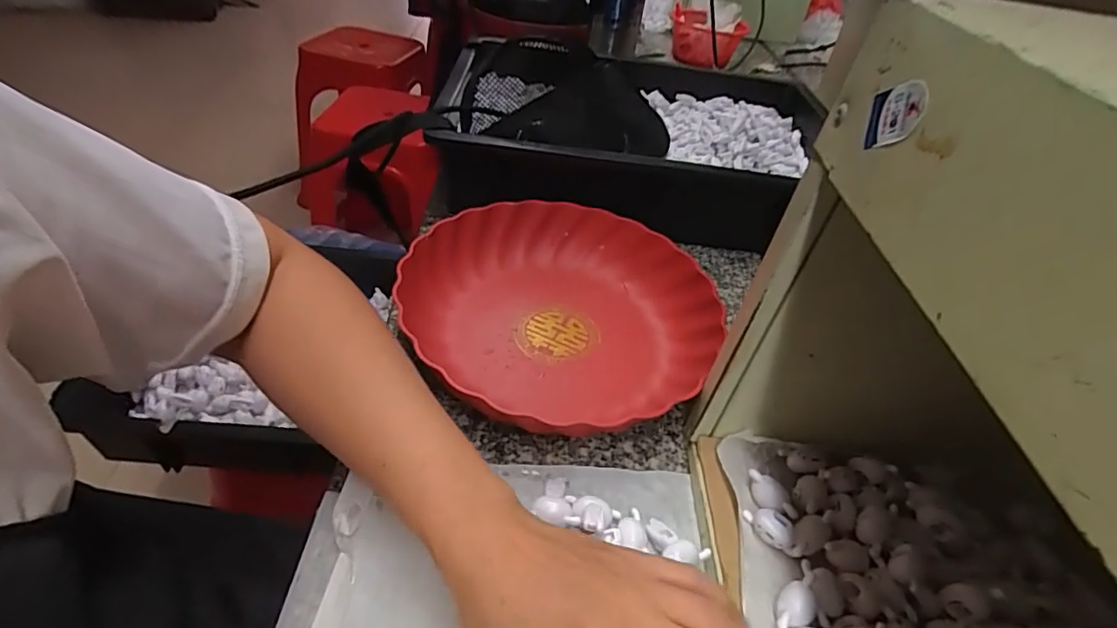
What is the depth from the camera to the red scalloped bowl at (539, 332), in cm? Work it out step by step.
Edges: (397, 318), (725, 318)
True size across the view ≈ 25.4 cm
Size in pixels = 725 − 397 = 328 px
Focal length ≈ 550 px
Distance = focal length × true size / size in pixels = 550 × 25.4 / 328 = 42.6 cm
